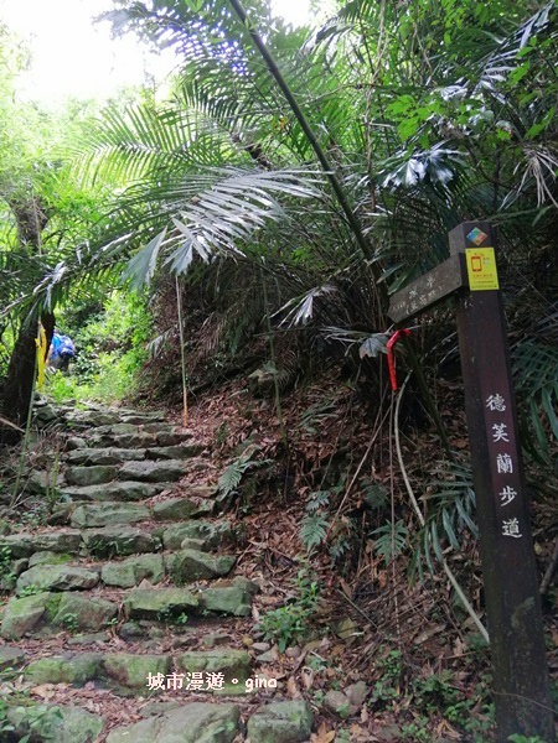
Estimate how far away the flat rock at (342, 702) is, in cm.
235.2
